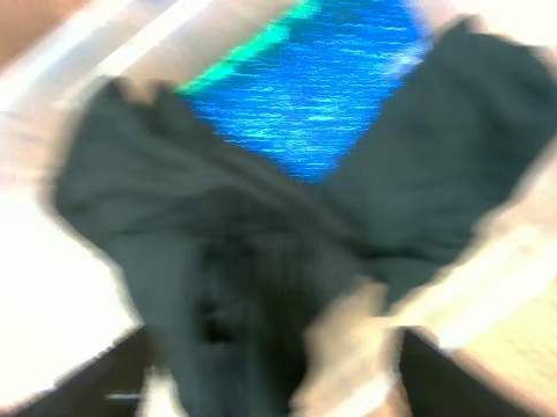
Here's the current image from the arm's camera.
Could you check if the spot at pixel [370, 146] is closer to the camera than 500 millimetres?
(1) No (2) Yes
2
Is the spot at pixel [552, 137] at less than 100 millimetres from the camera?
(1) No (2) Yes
1
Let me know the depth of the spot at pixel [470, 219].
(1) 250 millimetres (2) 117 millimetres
1
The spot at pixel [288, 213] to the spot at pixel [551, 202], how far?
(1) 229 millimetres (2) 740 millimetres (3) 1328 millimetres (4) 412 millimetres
1
